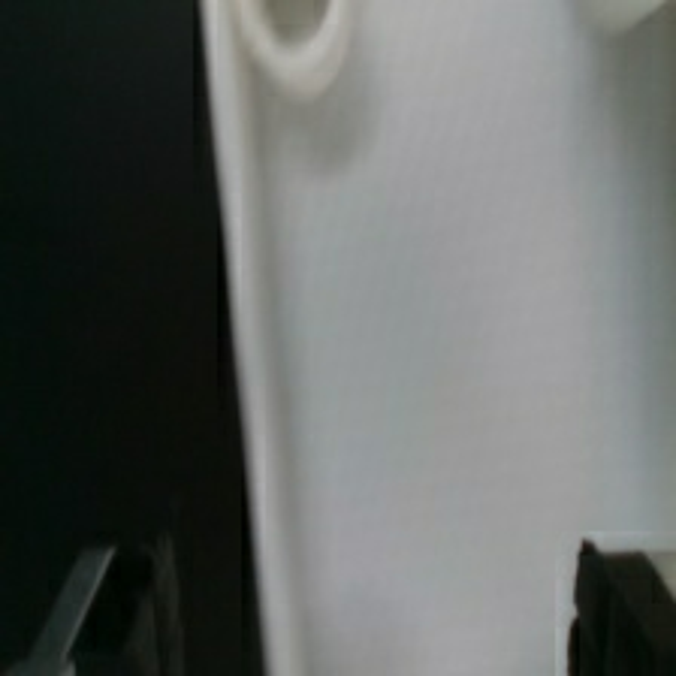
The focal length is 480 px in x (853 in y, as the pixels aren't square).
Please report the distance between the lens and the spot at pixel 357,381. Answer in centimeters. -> Depth: 17 centimeters.
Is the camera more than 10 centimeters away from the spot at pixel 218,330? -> yes
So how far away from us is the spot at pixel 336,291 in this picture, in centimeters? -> 17 centimeters.
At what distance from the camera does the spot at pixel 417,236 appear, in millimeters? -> Looks like 163 millimeters.
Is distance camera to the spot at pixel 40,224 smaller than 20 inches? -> yes
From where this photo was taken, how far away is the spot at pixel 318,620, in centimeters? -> Depth: 17 centimeters.
